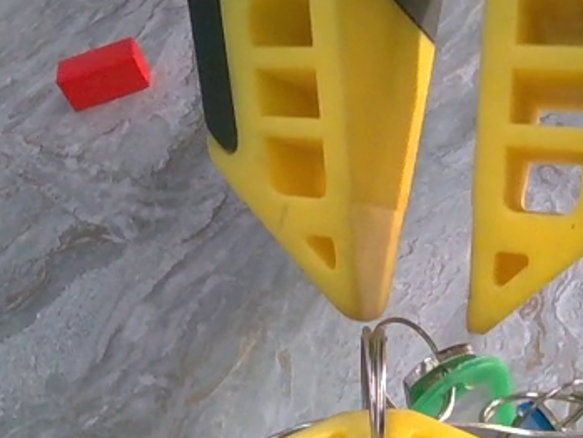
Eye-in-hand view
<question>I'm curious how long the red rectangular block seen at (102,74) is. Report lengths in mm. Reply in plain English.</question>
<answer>Based on the photo, the length of the red rectangular block seen at (102,74) is estimated at 65 millimeters.</answer>
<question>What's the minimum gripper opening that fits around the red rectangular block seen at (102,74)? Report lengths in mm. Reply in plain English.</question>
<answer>The physical width of the red rectangular block seen at (102,74) comes out to 39 millimeters.</answer>
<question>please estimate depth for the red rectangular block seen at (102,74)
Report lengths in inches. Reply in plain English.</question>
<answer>The red rectangular block seen at (102,74) has a depth from the camera of 18.9 inches.</answer>
